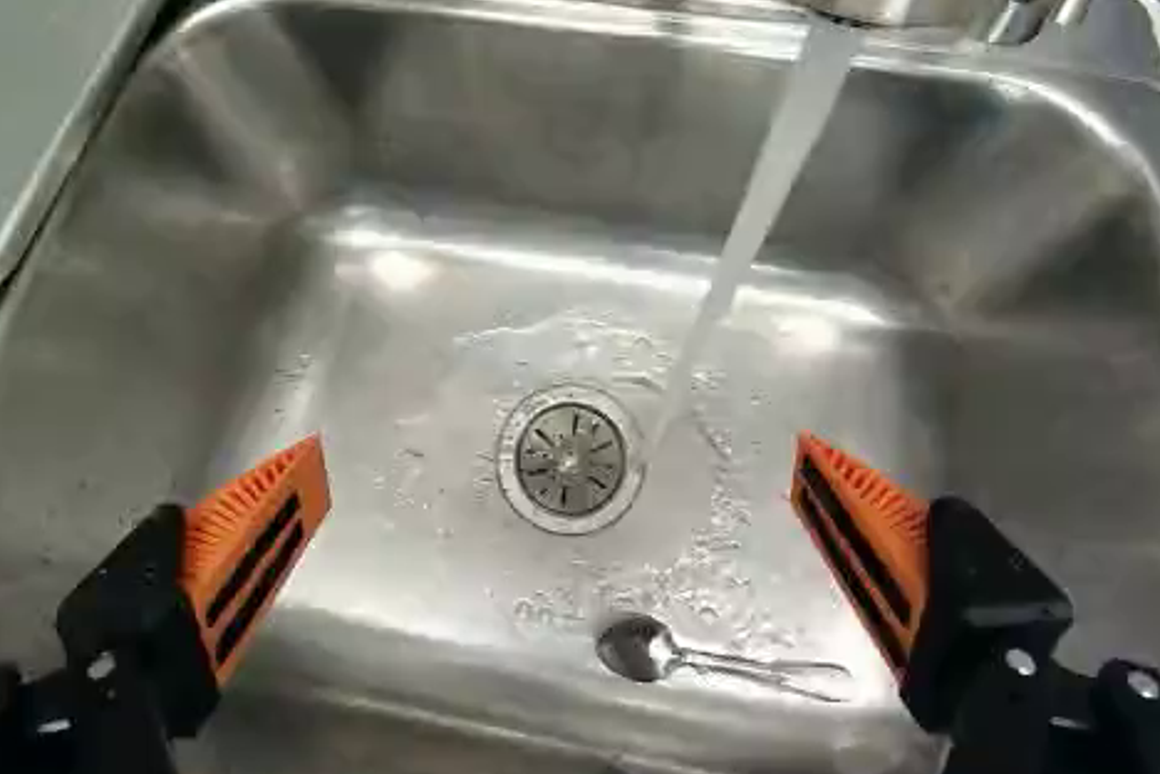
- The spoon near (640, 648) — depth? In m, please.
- 0.399 m.
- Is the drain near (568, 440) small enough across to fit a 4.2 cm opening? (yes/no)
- No.
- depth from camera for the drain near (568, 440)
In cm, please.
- 44.9 cm.
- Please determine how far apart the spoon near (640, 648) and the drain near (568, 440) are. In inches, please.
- 5.8 in.
